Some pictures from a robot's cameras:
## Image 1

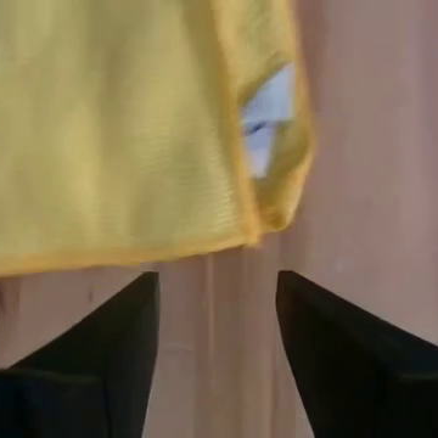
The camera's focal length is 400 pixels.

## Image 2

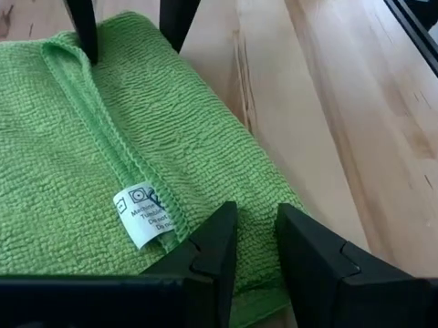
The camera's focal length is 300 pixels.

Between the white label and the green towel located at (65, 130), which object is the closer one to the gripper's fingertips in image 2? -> the white label
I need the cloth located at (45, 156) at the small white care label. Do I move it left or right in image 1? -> right
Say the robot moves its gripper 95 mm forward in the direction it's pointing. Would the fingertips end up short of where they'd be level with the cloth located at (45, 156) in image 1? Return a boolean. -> false
